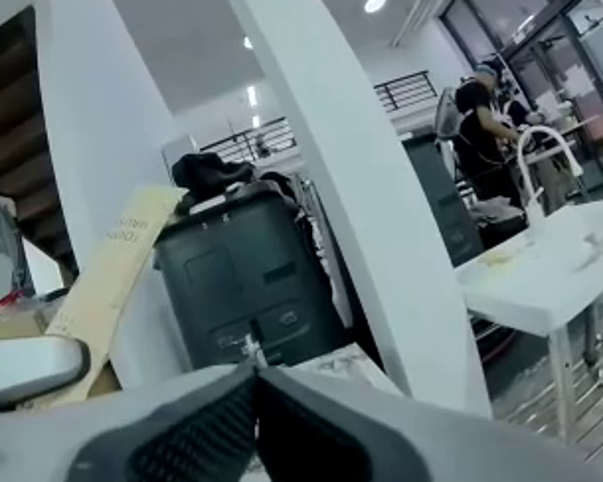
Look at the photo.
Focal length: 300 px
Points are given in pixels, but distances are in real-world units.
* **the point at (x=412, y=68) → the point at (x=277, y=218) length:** 6.925 meters
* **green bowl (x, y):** not in frame
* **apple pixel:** can't see any apple
